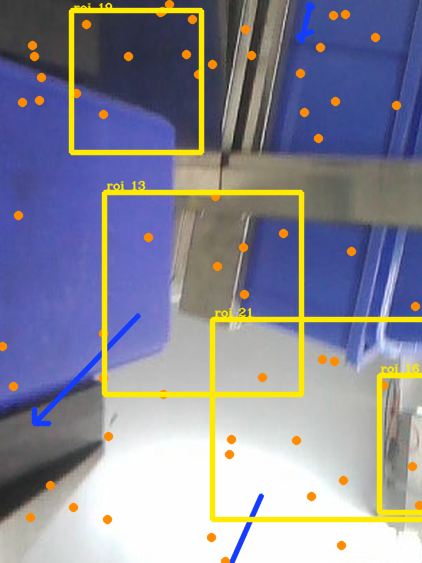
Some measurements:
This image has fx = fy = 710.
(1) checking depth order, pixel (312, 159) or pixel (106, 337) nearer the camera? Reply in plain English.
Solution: Looks like pixel (106, 337).
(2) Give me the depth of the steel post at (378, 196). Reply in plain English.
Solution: I'd estimate 0.642 metres.
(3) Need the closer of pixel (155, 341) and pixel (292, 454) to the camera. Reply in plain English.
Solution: pixel (155, 341)
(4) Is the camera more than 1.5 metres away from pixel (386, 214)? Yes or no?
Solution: no
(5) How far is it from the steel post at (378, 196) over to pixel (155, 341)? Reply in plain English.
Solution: Approximately 0.551 metres.
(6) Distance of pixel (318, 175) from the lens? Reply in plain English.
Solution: 0.671 metres or so.
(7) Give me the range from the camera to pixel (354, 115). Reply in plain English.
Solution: Maybe 0.720 metres.
